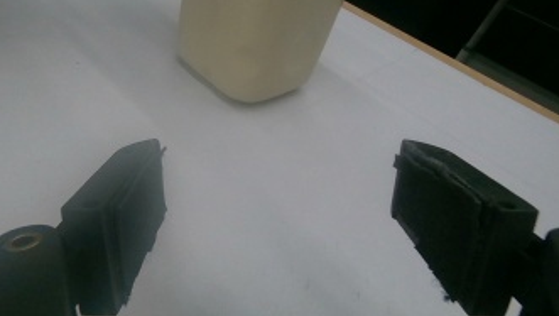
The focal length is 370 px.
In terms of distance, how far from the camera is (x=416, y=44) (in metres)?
0.492

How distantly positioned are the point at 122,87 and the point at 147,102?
2.0cm

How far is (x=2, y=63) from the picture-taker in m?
0.200

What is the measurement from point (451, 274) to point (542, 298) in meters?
0.018

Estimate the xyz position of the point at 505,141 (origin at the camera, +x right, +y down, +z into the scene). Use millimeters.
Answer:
(188, -14, 321)

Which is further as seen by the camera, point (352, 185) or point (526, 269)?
point (352, 185)

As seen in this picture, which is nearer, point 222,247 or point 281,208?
point 222,247

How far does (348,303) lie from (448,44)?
1.643 m

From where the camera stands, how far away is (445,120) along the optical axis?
0.316m

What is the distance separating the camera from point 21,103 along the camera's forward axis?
18.2 centimetres

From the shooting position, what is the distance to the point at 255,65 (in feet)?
0.705

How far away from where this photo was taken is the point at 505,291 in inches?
2.97

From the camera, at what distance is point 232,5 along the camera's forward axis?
7.82 inches

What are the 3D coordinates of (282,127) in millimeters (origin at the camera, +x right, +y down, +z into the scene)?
(2, -20, 238)

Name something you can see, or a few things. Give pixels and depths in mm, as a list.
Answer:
- cup (264, 19): 196 mm

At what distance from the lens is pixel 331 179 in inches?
8.49

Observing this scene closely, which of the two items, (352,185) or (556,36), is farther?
(556,36)

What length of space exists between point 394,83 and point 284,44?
16.3 centimetres
